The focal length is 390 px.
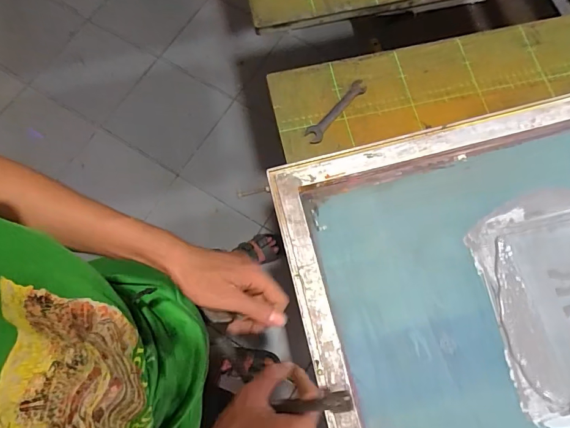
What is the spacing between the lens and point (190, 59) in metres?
1.79

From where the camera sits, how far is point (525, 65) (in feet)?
2.00

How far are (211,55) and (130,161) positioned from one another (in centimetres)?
59.1

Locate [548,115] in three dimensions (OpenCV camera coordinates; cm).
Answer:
(35.9, -13.3, 53.2)

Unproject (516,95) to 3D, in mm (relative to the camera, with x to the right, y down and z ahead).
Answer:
(352, -181, 595)

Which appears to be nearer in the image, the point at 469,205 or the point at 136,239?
the point at 136,239

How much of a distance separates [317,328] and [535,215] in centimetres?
32.6

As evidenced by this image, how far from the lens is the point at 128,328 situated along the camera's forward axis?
40.0 centimetres

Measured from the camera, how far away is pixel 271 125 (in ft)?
5.59

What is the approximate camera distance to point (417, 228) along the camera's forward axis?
1.708 feet

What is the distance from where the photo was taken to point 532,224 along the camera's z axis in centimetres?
51.5

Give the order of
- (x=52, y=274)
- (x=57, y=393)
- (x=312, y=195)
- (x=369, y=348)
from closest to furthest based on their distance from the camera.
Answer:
1. (x=57, y=393)
2. (x=52, y=274)
3. (x=369, y=348)
4. (x=312, y=195)

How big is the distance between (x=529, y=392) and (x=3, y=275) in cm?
54.2

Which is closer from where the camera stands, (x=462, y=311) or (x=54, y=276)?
(x=54, y=276)

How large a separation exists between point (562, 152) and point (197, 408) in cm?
62.5

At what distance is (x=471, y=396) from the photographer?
45.9cm

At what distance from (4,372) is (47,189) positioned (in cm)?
21.8

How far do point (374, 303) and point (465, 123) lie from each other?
0.904 ft

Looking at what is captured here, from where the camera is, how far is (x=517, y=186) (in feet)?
1.73

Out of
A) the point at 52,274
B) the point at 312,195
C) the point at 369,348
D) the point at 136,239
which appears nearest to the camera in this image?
the point at 52,274

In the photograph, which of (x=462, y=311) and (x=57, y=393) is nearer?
(x=57, y=393)

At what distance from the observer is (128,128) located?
183.6cm

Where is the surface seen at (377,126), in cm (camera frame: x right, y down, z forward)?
(13.7, -13.0, 58.1)
